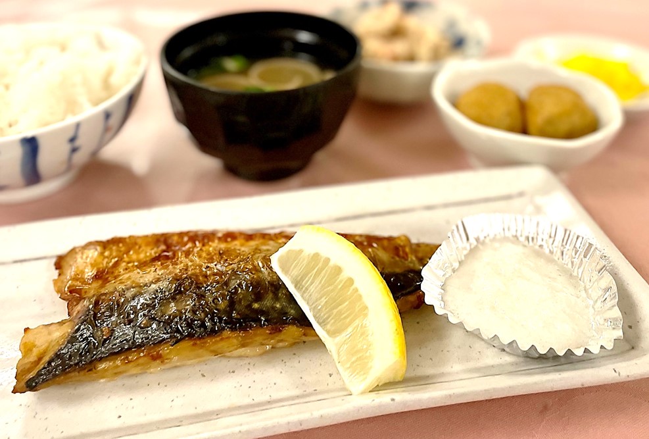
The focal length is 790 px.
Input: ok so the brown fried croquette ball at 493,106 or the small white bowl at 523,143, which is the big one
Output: The small white bowl.
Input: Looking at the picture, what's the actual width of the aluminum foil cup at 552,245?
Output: 3 in.
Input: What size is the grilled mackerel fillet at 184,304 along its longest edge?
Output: 6 in.
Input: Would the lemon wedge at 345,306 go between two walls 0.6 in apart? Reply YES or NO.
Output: NO.
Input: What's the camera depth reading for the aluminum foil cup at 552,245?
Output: 13 in.
